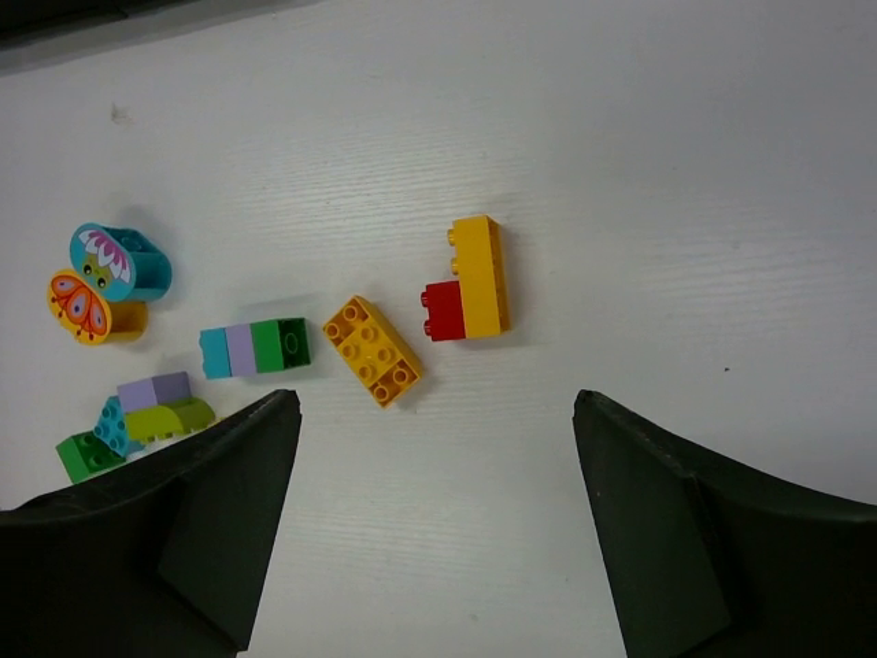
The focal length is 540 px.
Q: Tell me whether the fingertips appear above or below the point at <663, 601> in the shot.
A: above
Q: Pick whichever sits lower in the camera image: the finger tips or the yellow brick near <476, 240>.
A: the finger tips
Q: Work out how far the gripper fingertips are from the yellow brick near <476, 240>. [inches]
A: around 5.8 inches
